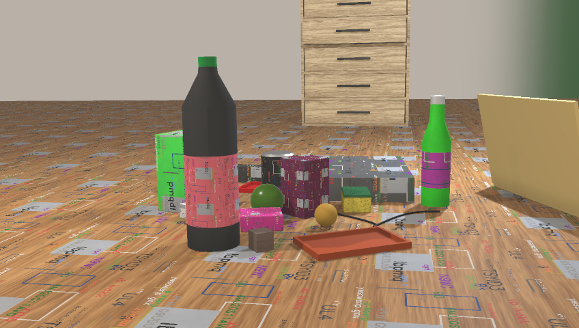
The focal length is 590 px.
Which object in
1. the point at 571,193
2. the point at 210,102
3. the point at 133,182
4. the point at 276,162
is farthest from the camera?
the point at 133,182

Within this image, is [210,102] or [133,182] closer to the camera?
[210,102]

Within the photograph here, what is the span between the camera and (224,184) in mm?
936

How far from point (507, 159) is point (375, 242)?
0.526 meters

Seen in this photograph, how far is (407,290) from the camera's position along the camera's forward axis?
2.523ft

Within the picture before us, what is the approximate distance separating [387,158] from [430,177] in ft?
1.080

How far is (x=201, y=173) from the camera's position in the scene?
3.040 ft

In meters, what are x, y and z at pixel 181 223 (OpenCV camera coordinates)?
(-0.209, 0.114, 1.129)

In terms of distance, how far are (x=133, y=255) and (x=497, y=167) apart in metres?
0.886

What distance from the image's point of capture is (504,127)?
51.67 inches

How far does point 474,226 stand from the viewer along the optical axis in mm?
1076

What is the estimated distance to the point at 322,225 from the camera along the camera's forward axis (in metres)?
1.088

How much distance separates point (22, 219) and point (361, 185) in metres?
0.704

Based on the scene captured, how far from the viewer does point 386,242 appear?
975 millimetres

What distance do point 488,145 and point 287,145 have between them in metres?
1.001

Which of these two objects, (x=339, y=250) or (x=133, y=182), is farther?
(x=133, y=182)

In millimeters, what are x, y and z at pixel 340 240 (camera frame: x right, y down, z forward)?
(86, 129, 987)

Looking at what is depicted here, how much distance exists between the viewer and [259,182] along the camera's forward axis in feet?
4.845

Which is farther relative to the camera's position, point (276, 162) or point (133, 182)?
point (133, 182)

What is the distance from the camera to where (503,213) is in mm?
1168

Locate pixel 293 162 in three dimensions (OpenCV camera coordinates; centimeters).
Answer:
(0.7, -0.3, 114.9)

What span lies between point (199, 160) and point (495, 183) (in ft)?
2.681

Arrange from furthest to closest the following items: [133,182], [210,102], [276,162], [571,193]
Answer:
[133,182] → [276,162] → [571,193] → [210,102]
